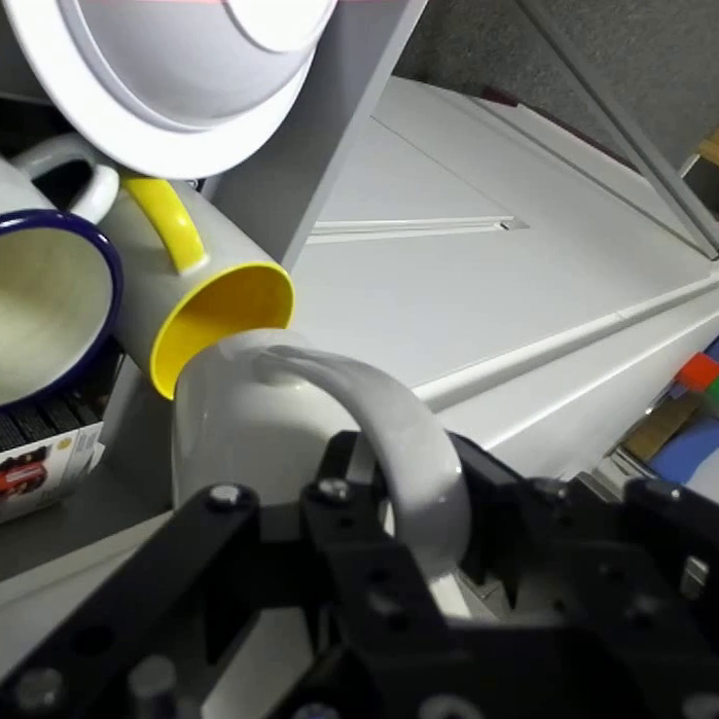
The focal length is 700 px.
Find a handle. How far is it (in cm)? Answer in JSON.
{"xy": [164, 209], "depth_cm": 28.4}
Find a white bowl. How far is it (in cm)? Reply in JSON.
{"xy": [172, 75], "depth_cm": 24.5}
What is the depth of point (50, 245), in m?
0.268
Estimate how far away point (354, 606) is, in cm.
8.8
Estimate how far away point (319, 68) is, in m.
0.340
